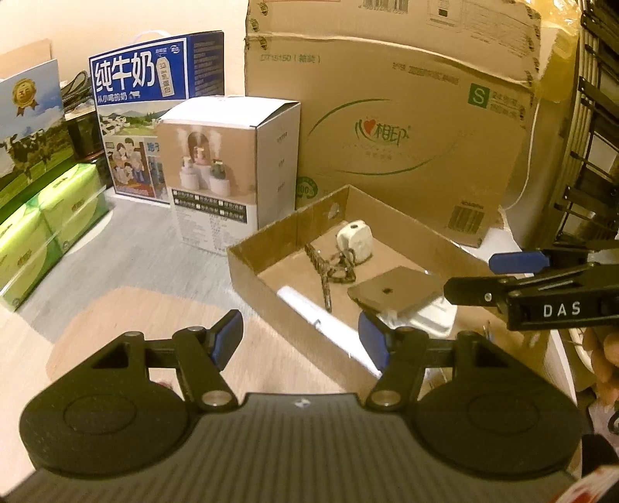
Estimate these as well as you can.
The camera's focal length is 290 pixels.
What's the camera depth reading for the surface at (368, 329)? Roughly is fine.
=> ~0.12 metres.
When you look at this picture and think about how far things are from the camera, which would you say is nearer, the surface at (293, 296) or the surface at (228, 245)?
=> The surface at (293, 296).
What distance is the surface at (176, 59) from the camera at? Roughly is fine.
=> ~0.29 metres.
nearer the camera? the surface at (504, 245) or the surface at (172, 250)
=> The surface at (172, 250).
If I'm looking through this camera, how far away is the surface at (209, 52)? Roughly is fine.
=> ~0.32 metres.
